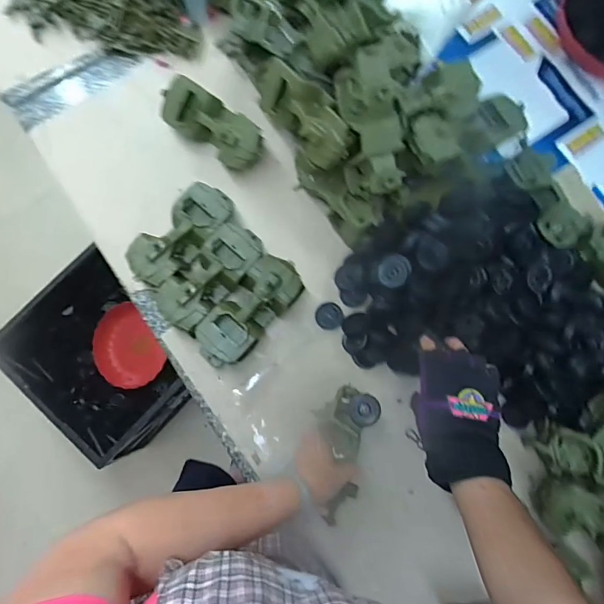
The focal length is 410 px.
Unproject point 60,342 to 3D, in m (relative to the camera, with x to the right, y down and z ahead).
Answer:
(-0.724, 0.121, 1.210)

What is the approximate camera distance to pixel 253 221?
768 mm

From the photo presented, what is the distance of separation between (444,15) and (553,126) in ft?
0.93

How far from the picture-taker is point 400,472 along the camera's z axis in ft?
2.14

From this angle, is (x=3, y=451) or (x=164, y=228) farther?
(x=3, y=451)

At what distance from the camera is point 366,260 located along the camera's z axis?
66.6cm

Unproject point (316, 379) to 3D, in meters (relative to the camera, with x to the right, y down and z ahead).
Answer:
(0.023, 0.126, 0.668)

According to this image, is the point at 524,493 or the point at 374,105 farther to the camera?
the point at 524,493

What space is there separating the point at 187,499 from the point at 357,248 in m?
0.45

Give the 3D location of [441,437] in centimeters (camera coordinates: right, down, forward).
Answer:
(18.0, 17.7, 53.9)

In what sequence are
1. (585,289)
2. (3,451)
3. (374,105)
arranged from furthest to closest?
1. (3,451)
2. (585,289)
3. (374,105)

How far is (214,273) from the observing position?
0.62 metres

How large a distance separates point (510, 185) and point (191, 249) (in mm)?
530

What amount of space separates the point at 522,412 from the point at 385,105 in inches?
20.05

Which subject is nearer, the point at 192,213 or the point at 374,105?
the point at 374,105

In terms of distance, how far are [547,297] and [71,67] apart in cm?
89.3

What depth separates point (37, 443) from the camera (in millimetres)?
1352

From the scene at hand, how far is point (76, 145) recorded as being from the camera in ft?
2.41

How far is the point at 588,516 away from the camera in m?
0.58

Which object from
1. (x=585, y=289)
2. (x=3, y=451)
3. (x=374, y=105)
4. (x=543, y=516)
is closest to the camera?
(x=374, y=105)

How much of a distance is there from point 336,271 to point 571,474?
18.37 inches

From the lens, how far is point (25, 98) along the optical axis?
0.74 meters

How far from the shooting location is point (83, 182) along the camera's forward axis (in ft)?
2.38
